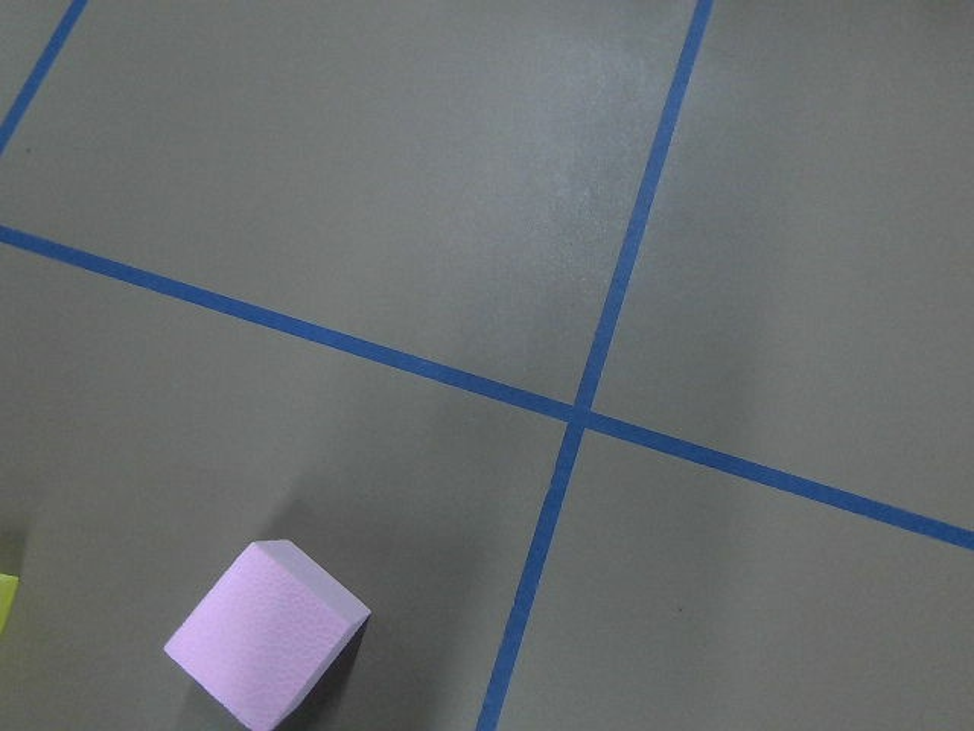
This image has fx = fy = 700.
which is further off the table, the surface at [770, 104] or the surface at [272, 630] It's the surface at [272, 630].
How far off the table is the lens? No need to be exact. It's 0.40 metres up.
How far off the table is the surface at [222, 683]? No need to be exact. Its height is 0.07 metres.
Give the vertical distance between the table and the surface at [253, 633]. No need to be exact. Its height is 0.07 metres.
